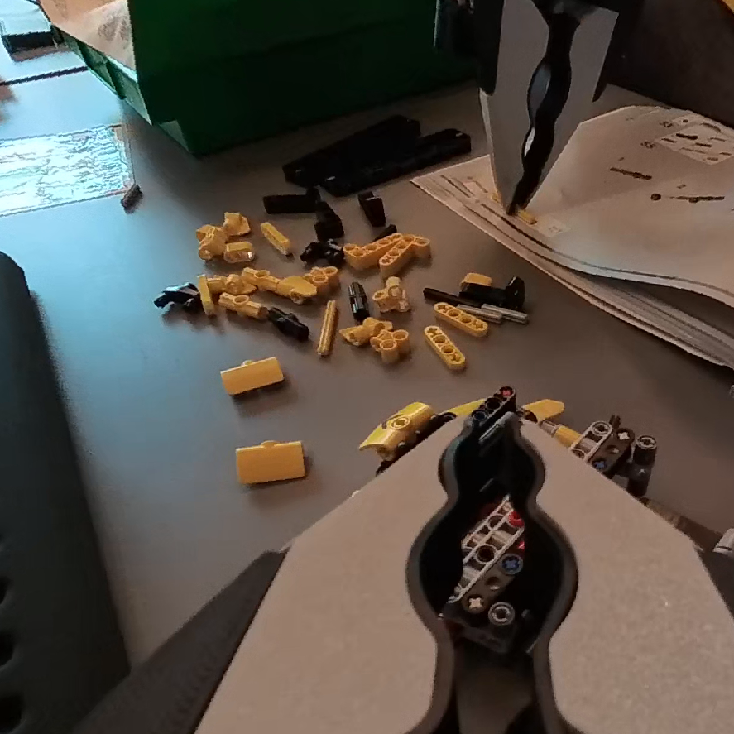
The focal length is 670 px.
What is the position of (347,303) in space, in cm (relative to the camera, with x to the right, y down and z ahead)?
(-0.4, -2.6, 35.0)

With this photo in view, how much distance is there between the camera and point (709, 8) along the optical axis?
442mm

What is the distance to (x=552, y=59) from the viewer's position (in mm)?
362

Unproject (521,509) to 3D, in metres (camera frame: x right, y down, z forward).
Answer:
(0.029, 0.027, 0.117)

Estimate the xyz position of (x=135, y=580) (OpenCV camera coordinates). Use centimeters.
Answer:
(-7.4, 7.5, 23.3)

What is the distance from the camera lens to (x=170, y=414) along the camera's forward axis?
0.301m

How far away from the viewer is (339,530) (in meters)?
0.100

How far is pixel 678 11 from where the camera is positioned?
46.4 centimetres

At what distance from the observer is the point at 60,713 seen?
178 mm

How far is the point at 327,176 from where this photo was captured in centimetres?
45.1

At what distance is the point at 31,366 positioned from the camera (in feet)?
1.041

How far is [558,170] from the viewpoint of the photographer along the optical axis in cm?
43.2
